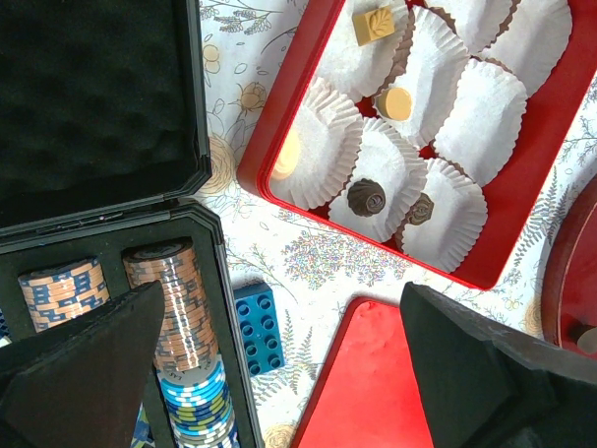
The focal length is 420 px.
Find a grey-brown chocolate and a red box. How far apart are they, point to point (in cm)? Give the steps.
Grey-brown chocolate: pixel (366, 194), depth: about 31.4 cm
Red box: pixel (511, 192), depth: about 33.0 cm
Offset across the image: about 11.7 cm
Depth offset = 33.0 - 31.4 = 1.6 cm
Total distance = sqrt(offset across the image^2 + depth offset^2) = sqrt(11.7^2 + 1.6^2) = 11.8 cm
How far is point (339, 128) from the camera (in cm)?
30.0
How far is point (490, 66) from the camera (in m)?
0.323
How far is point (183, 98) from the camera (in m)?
0.204
